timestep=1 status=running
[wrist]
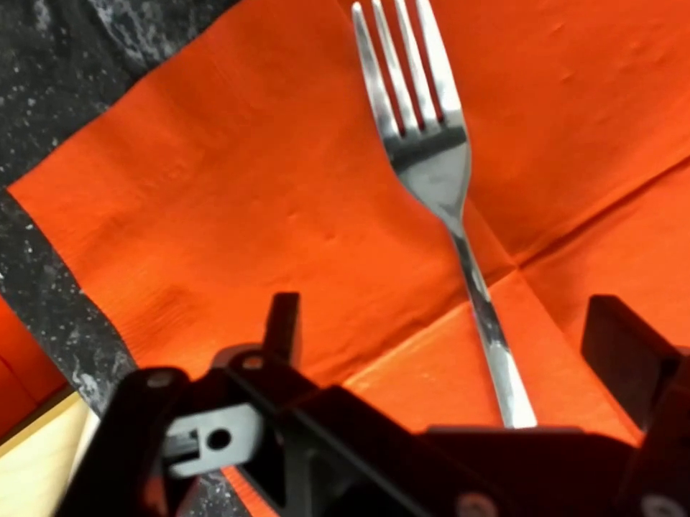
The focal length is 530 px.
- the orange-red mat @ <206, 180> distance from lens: 7.0 in
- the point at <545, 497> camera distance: 3.2 in
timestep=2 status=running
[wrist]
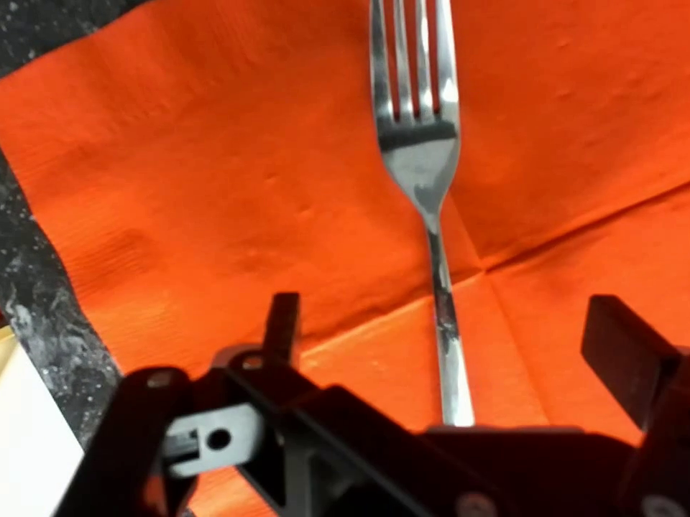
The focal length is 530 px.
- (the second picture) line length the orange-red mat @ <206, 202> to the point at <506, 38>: 4.2 in
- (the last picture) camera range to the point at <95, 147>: 6.7 in
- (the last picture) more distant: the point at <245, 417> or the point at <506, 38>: The point at <506, 38>
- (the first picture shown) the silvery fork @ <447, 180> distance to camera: 6.6 in
